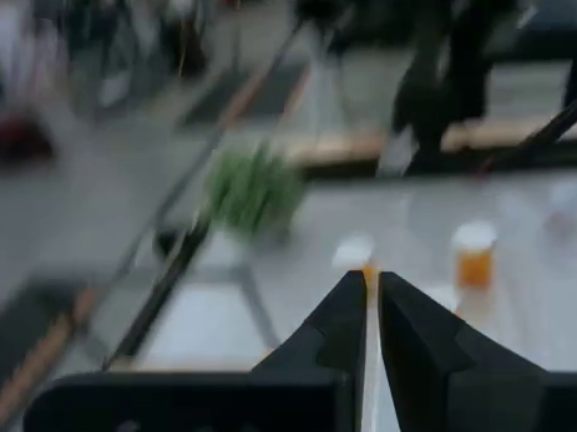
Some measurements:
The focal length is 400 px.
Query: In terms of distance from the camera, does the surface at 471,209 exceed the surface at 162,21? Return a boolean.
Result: false
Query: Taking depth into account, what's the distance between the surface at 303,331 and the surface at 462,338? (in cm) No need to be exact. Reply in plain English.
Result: A straight line from the surface at 303,331 to the surface at 462,338 would be 3cm long.
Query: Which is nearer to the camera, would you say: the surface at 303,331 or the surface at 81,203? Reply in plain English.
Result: Of the surface at 303,331 and the surface at 81,203, the one in front from the camera's view is the surface at 303,331.
